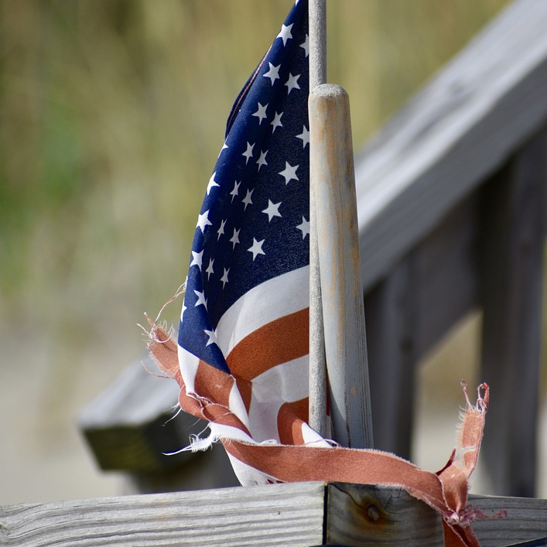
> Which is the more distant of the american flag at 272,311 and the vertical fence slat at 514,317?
Of the two, the american flag at 272,311 and the vertical fence slat at 514,317, the farther is the vertical fence slat.
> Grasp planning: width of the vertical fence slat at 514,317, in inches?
The width of the vertical fence slat at 514,317 is 1.9 inches.
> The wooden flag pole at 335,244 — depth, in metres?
Looking through the camera, the wooden flag pole at 335,244 is about 0.910 metres away.
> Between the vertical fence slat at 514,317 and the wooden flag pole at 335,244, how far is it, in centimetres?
A string stretched from the wooden flag pole at 335,244 to the vertical fence slat at 514,317 would measure 55.4 centimetres.
